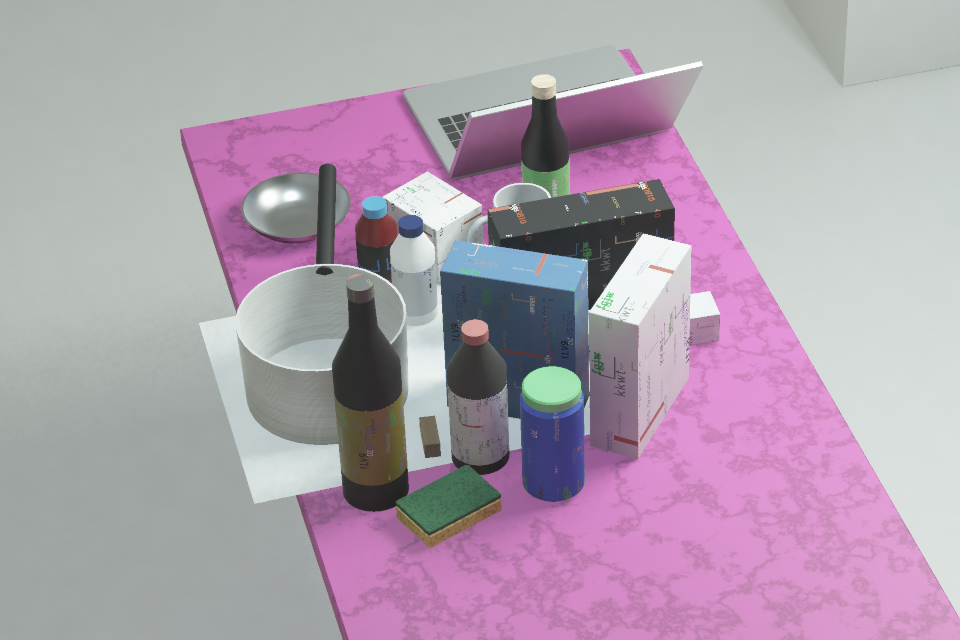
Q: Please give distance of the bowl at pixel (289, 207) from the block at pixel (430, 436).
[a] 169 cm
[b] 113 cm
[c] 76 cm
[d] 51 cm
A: [d] 51 cm
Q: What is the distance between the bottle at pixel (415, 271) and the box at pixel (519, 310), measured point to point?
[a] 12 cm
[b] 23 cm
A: [b] 23 cm
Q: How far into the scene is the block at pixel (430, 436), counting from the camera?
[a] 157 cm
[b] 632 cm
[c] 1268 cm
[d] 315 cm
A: [d] 315 cm
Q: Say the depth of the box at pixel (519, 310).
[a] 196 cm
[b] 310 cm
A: [b] 310 cm
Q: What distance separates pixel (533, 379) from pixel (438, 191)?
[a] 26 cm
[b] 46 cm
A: [b] 46 cm
